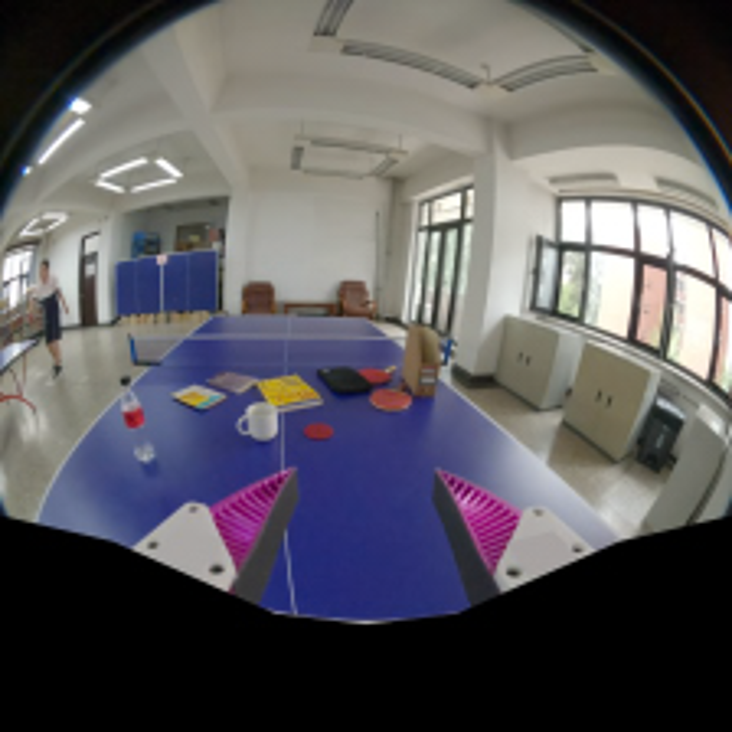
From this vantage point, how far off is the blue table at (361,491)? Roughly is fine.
It's roughly 25 in from the lens.

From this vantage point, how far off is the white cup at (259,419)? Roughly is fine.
It's roughly 29 in from the lens.

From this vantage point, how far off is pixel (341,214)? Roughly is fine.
It's roughly 235 in from the lens.

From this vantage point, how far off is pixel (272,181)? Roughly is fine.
It's roughly 206 in from the lens.

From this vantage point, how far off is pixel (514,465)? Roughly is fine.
It's roughly 29 in from the lens.

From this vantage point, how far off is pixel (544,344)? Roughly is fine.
It's roughly 106 in from the lens.

